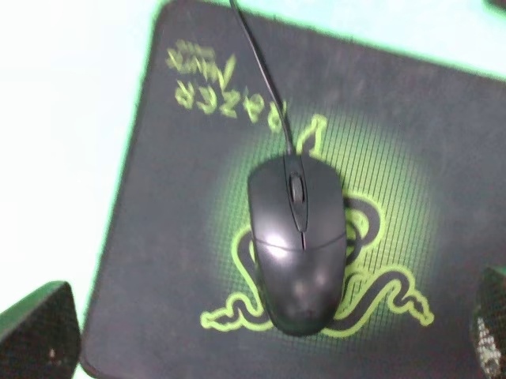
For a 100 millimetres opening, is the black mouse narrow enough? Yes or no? Yes.
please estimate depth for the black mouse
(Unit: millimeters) 288 millimetres.
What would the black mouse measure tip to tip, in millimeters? 112 millimetres.
